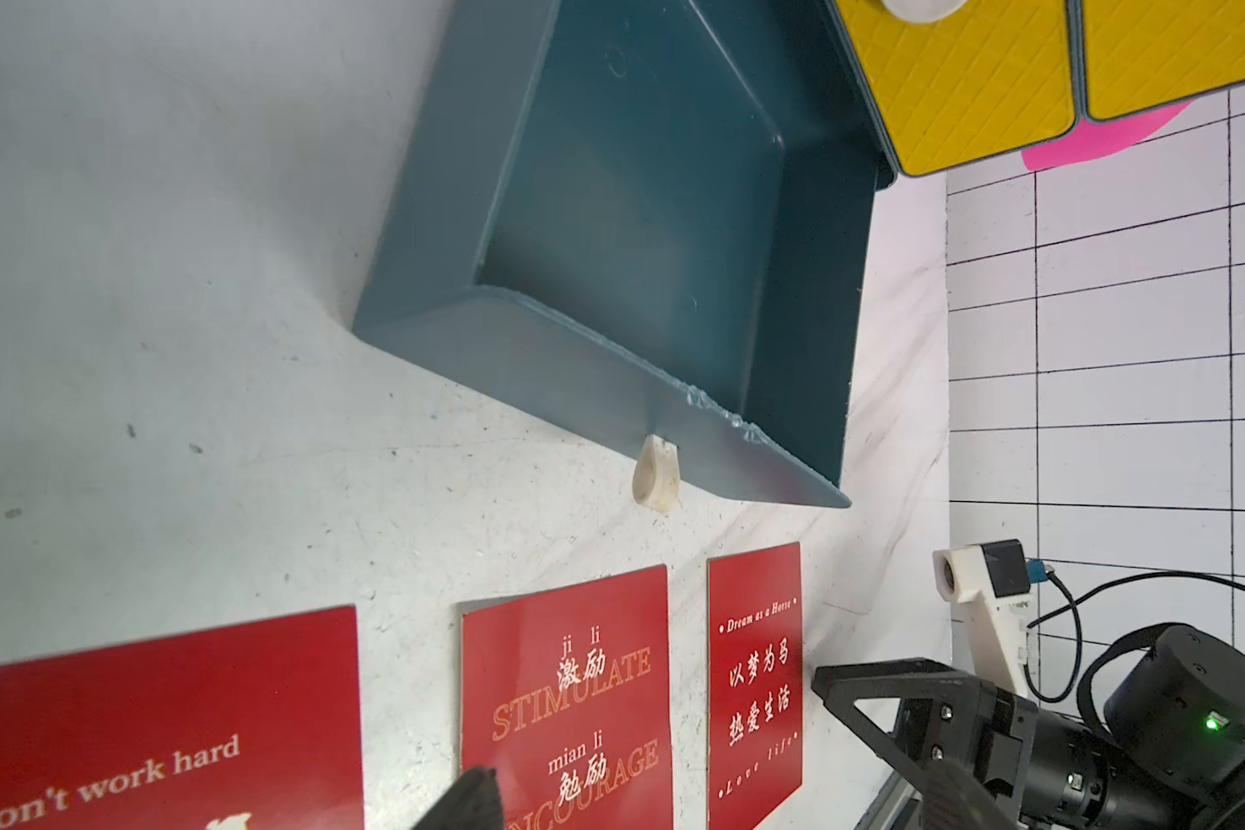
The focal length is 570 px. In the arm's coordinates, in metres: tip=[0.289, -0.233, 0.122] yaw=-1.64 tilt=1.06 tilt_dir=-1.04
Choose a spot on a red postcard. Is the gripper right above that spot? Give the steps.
Red postcard: pixel (567, 683)
Spot straight below the gripper: (383, 674)
Offset right in the image ≈ 0.065 m
Offset up in the image ≈ -0.019 m
Image right, in the arm's axes = (cos(yaw), sin(yaw)) = (cos(-1.64), sin(-1.64)) = (-0.069, -0.998)
Image up, in the arm's axes = (-sin(yaw), cos(yaw)) = (0.998, -0.069)
Move = offset right × image right + offset up × image up = 0.065 × (-0.069, -0.998) + (-0.019) × (0.998, -0.069) = (-0.023, -0.064) m
Target = tip + move = (0.289, -0.233) + (-0.023, -0.064) = (0.266, -0.297) m
Length of the move = √((-0.023)² + (-0.064)²) = 0.068 m
Lined up (within 0.02 m)? 0.068 ≥ 0.02, so no
